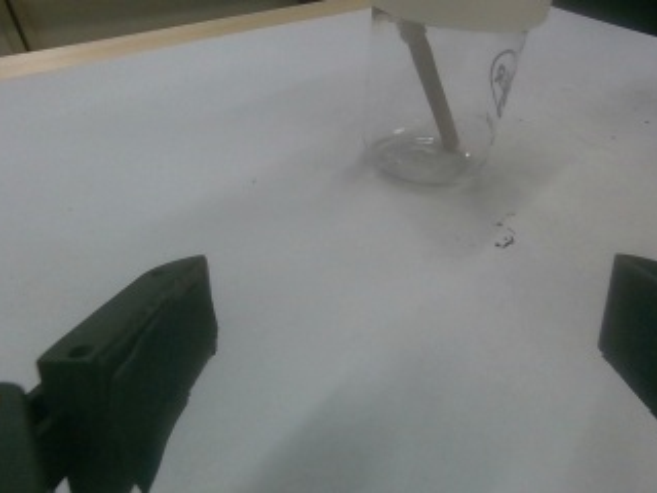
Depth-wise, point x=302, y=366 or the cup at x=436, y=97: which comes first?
Point x=302, y=366 is in front.
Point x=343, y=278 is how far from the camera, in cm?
Its depth is about 18.8 centimetres.
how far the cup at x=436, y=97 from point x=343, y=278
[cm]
Roughly 8.9 centimetres in a straight line.
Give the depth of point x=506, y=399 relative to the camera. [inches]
The depth is 5.9 inches.
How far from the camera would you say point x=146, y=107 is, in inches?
It's 11.3 inches away.
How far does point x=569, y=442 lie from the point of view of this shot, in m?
Approximately 0.139 metres.
